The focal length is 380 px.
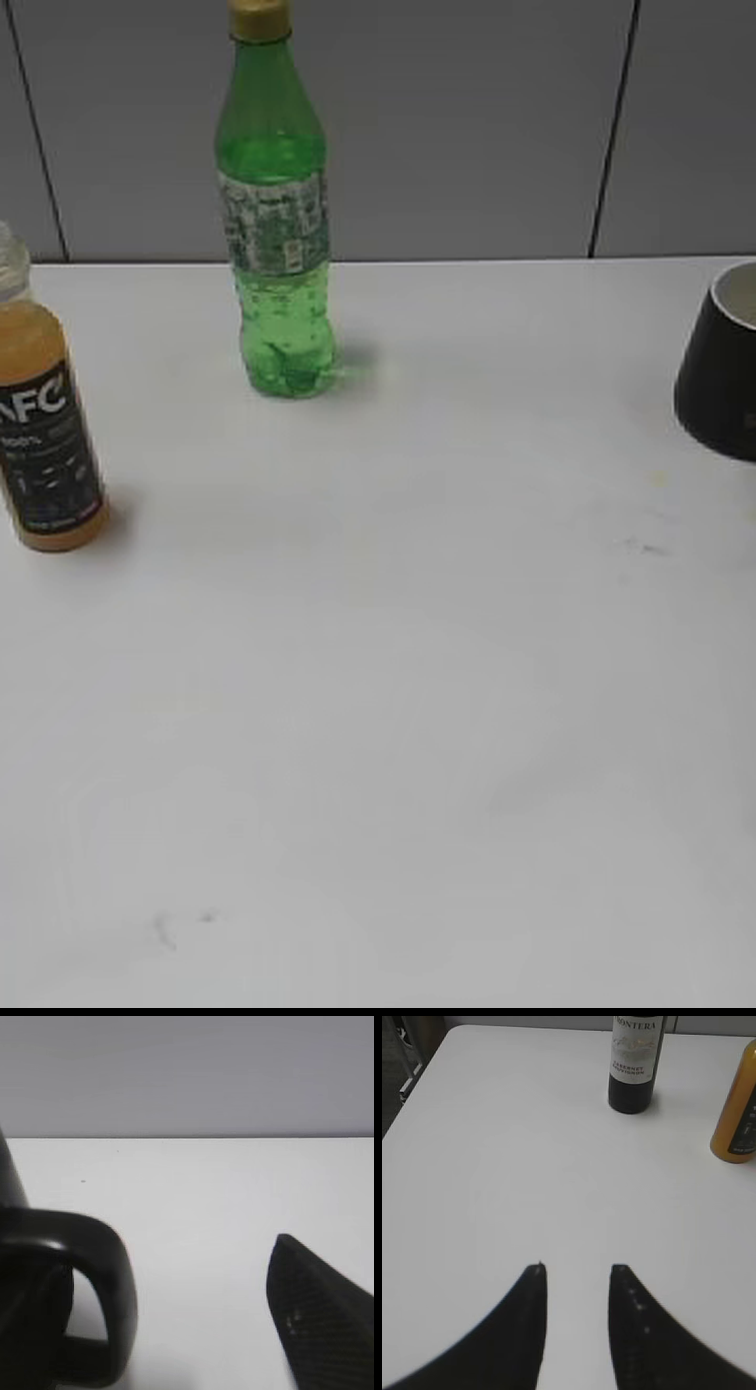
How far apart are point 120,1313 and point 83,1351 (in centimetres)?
4.1

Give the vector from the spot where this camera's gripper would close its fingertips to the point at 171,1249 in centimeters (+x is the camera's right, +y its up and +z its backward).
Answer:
(-0.2, -0.1, -5.6)

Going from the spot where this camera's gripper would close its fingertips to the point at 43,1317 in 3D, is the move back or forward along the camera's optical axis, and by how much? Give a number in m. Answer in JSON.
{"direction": "back", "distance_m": 0.024}

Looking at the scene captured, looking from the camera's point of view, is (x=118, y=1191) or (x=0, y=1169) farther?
(x=118, y=1191)

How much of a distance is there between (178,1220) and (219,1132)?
4.24 inches

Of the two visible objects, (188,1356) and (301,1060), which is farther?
(301,1060)

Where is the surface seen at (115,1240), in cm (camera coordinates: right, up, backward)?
(-1.6, -0.8, -8.5)

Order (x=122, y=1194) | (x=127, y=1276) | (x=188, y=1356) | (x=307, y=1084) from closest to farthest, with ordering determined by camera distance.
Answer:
(x=127, y=1276) → (x=188, y=1356) → (x=122, y=1194) → (x=307, y=1084)

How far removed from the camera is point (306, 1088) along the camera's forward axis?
10.34 inches

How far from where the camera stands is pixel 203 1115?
27.3 cm

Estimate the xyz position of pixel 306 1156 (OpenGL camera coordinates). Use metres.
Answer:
(0.078, 0.030, -0.253)

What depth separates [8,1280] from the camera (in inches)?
3.53

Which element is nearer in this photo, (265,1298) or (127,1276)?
(127,1276)

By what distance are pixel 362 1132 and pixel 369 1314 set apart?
0.234 meters

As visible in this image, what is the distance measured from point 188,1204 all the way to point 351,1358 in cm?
13.9

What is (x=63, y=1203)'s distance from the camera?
0.207m

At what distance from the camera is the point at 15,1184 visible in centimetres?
9.5

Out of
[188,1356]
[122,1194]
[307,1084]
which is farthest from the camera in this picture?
[307,1084]

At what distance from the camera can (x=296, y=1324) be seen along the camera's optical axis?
10.3 cm

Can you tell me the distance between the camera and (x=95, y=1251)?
79 mm

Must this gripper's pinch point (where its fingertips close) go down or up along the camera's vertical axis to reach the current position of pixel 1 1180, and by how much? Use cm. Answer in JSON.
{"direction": "up", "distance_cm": 2.6}

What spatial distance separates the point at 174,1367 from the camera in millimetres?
131

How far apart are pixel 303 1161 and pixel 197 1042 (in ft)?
0.334

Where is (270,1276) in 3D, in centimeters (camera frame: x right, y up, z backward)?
(2.6, -2.3, -12.1)

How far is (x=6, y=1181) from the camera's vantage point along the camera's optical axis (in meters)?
0.089

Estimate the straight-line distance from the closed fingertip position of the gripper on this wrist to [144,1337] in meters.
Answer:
0.036

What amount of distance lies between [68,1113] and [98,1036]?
59 mm
